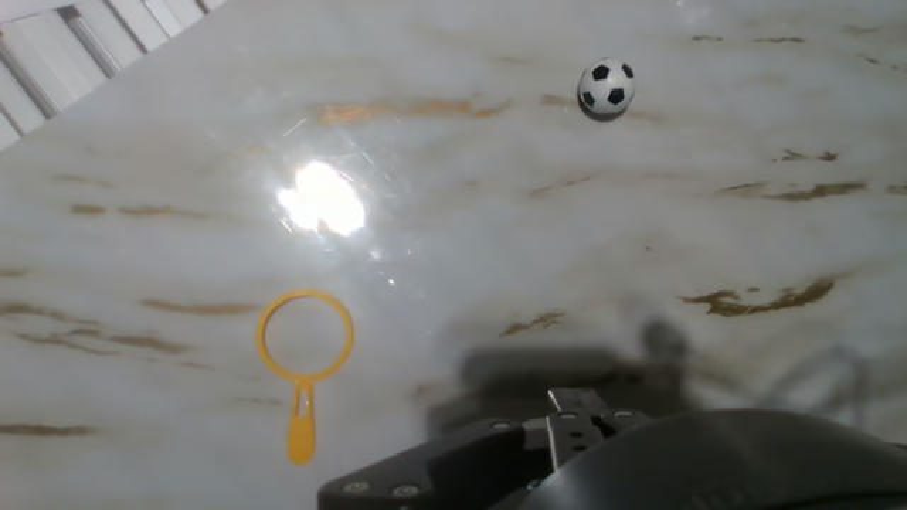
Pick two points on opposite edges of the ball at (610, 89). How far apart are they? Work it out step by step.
Real span ≈ 3.6 cm
Endpoints: (577, 89), (635, 89)
Apparent span = 635 - 577 = 58 px
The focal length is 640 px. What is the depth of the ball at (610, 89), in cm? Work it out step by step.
Distance from the camera = focal length * real span / apparent span = 640 * 3.6 / 58 = 39.7 cm
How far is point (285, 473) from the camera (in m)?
0.410
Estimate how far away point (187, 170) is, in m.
0.406
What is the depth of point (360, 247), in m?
0.416
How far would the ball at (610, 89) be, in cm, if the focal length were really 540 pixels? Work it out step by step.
Distance from the camera = focal length * real span / apparent span = 540 * 3.6 / 58 = 33.5 cm
